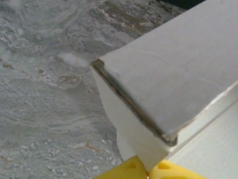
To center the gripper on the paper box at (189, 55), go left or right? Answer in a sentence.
The lateral correction needed for the paper box at (189, 55) is to the right.
